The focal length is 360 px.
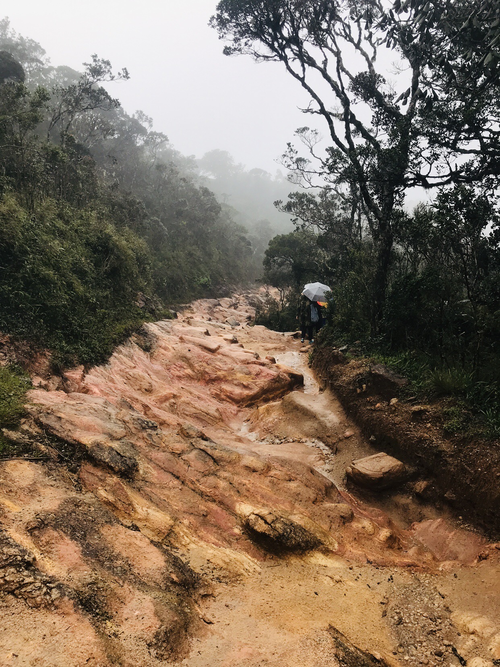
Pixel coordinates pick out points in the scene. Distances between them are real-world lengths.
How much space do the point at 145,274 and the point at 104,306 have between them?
772 centimetres

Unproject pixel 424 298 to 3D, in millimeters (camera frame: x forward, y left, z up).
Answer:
(8227, -4005, 808)

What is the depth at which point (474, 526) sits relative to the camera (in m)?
5.00

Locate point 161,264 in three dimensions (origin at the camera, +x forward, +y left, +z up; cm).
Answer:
(2512, 622, 484)

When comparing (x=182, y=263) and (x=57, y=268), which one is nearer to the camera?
(x=57, y=268)

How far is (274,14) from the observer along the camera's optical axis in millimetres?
13109

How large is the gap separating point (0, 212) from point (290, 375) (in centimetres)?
846

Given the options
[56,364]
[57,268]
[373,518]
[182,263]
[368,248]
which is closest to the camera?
[373,518]

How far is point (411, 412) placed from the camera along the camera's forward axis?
659 cm

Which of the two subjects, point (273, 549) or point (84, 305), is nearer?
point (273, 549)

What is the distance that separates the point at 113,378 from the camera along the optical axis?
843 centimetres

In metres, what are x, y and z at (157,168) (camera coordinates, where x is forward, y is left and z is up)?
(39.47, 10.22, 18.15)

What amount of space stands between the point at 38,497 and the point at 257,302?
2801cm

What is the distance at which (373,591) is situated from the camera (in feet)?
13.6

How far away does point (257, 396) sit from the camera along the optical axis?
33.2 ft

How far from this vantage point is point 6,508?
3.44 m

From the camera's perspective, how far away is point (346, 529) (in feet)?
16.8

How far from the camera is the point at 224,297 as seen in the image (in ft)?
101

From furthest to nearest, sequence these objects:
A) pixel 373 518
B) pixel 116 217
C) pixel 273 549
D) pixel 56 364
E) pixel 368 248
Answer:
1. pixel 116 217
2. pixel 368 248
3. pixel 56 364
4. pixel 373 518
5. pixel 273 549

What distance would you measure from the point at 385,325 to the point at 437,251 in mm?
2375

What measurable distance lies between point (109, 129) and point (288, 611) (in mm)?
35924

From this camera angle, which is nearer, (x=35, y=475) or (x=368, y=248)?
(x=35, y=475)

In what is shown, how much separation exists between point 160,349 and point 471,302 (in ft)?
27.0
